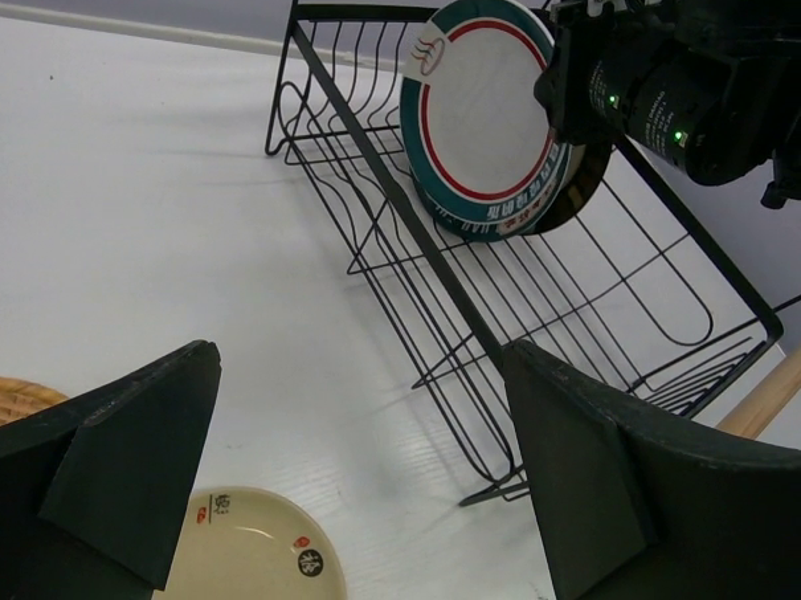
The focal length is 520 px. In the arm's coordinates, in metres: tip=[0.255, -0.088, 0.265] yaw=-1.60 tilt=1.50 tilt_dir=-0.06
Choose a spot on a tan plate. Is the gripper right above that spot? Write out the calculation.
Tan plate: at (249, 543)
Where the gripper would land: (237, 514)
Gap right in the image ≈ 0.010 m
Gap up in the image ≈ -0.017 m
Image right, in the arm's axes = (cos(yaw), sin(yaw)) = (cos(-1.60), sin(-1.60)) = (-0.029, -1.000)
Image up, in the arm's axes = (-sin(yaw), cos(yaw)) = (1.000, -0.029)
Move = gap right × image right + gap up × image up = 0.010 × (-0.029, -1.000) + (-0.017) × (1.000, -0.029) = (-0.017, -0.010) m
Target = tip + move = (0.255, -0.088) + (-0.017, -0.010) = (0.238, -0.098) m
Length of the move = √((-0.017)² + (-0.010)²) = 0.01972 m
Lined up (within 0.02 m)? 0.01972 < 0.02, so yes
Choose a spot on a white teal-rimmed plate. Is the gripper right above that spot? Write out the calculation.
White teal-rimmed plate: at (487, 162)
Where the gripper would land: (237, 514)
Gap right in the image ≈ 0.181 m
Gap up in the image ≈ 0.319 m
Image right, in the arm's axes = (cos(yaw), sin(yaw)) = (cos(-1.60), sin(-1.60)) = (-0.029, -1.000)
Image up, in the arm's axes = (-sin(yaw), cos(yaw)) = (1.000, -0.029)
Move = gap right × image right + gap up × image up = 0.181 × (-0.029, -1.000) + 0.319 × (1.000, -0.029) = (0.314, -0.190) m
Target = tip + move = (0.255, -0.088) + (0.314, -0.190) = (0.569, -0.278) m
Length of the move = √(0.314² + (-0.190)²) = 0.367 m
Lined up (within 0.02 m)? 0.367 ≥ 0.02, so no
